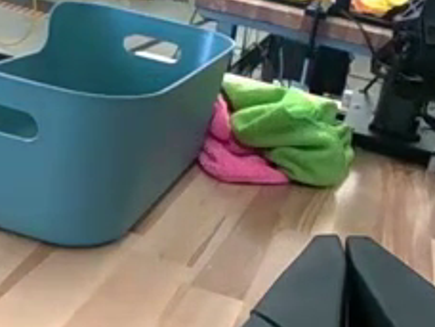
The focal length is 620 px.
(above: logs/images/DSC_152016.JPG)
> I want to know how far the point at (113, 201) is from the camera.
about 432 mm
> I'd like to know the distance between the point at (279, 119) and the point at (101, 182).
about 233 mm
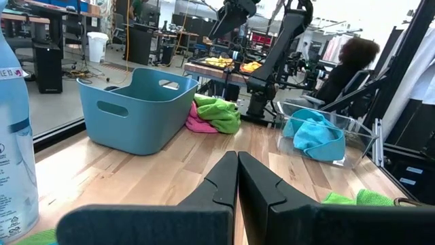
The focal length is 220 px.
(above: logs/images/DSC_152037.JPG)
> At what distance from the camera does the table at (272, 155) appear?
about 554 mm
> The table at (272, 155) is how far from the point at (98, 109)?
about 399 mm
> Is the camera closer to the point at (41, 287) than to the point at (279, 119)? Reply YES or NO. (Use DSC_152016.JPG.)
YES
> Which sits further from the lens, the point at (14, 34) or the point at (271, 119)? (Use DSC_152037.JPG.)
the point at (14, 34)
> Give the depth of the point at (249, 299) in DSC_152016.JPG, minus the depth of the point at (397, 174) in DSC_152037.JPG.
-297 mm
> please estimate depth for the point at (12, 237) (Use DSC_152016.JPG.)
about 447 mm
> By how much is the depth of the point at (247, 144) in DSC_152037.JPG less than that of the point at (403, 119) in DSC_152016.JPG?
148 mm
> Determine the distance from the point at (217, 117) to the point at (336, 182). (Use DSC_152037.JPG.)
about 328 mm
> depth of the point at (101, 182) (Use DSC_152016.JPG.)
about 417 mm
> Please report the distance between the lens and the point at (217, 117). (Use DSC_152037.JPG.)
about 605 mm
